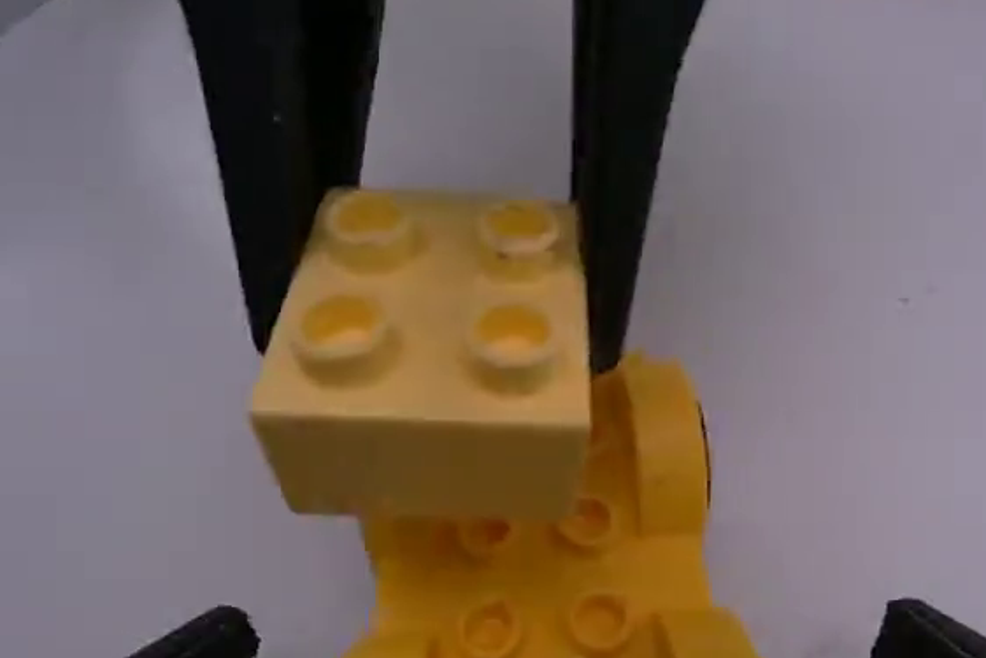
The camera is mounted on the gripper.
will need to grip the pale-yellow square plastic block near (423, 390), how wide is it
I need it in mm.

31

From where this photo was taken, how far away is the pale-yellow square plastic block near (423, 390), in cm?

6.5

